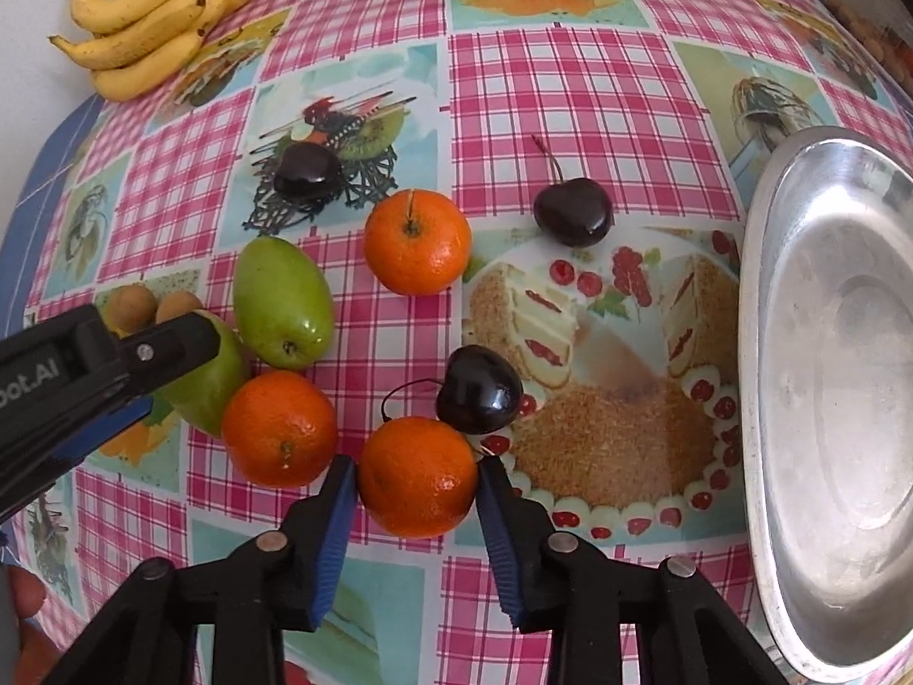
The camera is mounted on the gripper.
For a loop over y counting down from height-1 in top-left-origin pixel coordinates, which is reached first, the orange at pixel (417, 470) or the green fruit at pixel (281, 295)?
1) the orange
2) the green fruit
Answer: 1
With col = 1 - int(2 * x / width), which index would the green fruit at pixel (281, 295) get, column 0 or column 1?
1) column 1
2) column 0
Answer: 1
